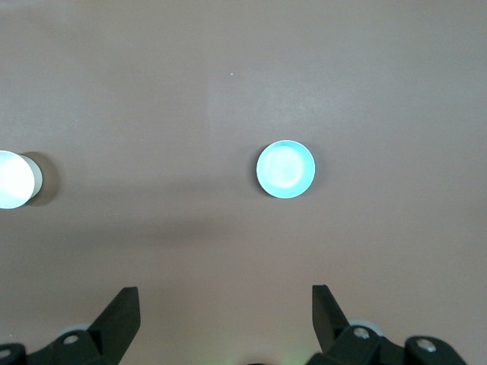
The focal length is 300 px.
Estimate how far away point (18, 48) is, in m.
0.604
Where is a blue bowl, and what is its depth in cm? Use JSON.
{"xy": [286, 168], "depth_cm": 62.8}
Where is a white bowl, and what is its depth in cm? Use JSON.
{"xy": [14, 179], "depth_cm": 61.6}
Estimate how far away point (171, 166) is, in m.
0.644
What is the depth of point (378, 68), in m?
0.611
